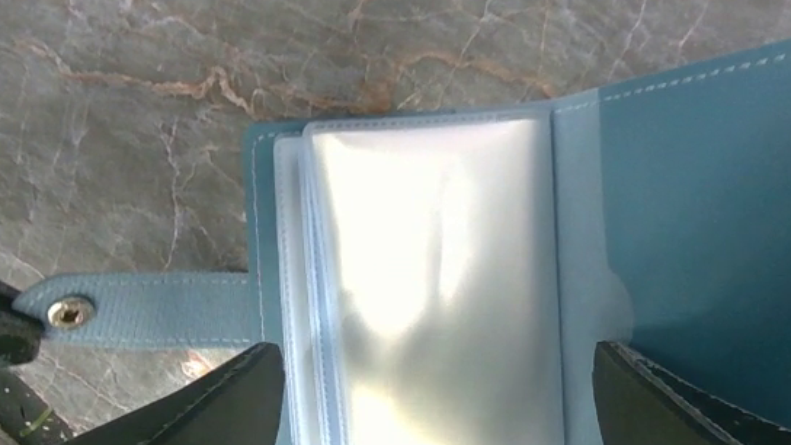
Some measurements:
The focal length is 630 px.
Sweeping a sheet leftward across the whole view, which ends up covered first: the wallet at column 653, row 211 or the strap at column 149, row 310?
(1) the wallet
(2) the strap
(1) the wallet
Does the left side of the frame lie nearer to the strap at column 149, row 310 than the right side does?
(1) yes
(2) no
(1) yes
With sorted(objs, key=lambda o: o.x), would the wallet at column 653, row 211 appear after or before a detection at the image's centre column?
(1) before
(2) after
(2) after
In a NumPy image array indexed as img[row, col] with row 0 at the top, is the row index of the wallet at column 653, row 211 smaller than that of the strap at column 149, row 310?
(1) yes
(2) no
(1) yes
